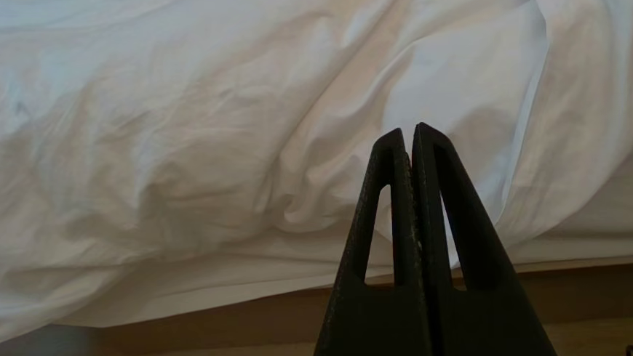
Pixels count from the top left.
> What's nearer the camera in this picture, pixel x=623, y=177 or pixel x=631, y=1? Use a full sentence.
In this photo, of pixel x=623, y=177 and pixel x=631, y=1, the one closer to the camera is pixel x=631, y=1.
> the depth at pixel x=487, y=91? Use inches. Use a full sentence.
In camera coordinates, pixel x=487, y=91 has a depth of 12.8 inches.
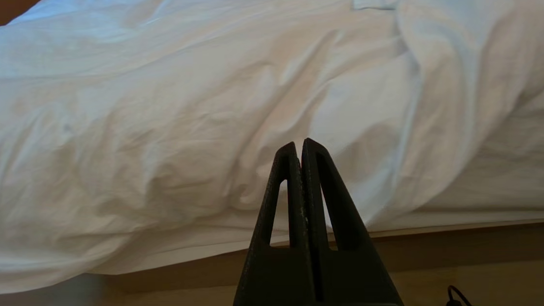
> What's nearer the camera in this picture, pixel x=229, y=26 or pixel x=29, y=106? Use a full sentence.
In this photo, of pixel x=229, y=26 and pixel x=29, y=106, the one closer to the camera is pixel x=29, y=106.
> the depth at pixel x=409, y=116? Use inches. Use a full sentence.
In camera coordinates, pixel x=409, y=116 has a depth of 12.9 inches.
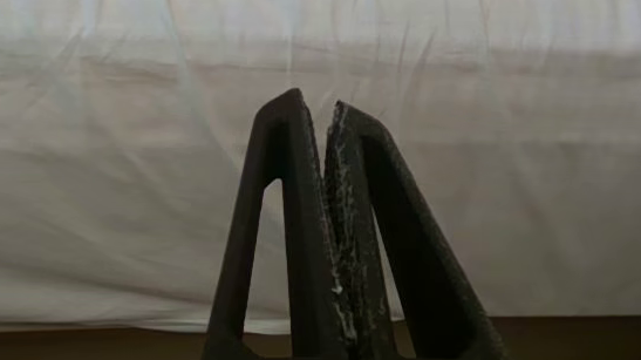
> What's nearer the camera in this picture, pixel x=238, y=88 or pixel x=486, y=267? Use a full sentence.
In this photo, of pixel x=238, y=88 and pixel x=486, y=267, the one closer to the camera is pixel x=238, y=88.
> the depth at pixel x=530, y=38? Use inches. Use a full sentence.
In camera coordinates, pixel x=530, y=38 has a depth of 16.7 inches.
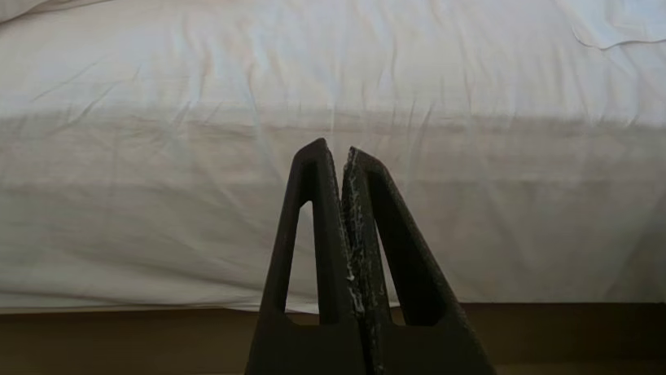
> What's nearer the camera in this picture, pixel x=118, y=323 or pixel x=463, y=65? Use a full sentence.
In this photo, of pixel x=118, y=323 and pixel x=463, y=65, the one closer to the camera is pixel x=463, y=65.
> the depth at pixel x=42, y=173? Use inches. Use a full sentence.
In camera coordinates, pixel x=42, y=173 has a depth of 16.7 inches.
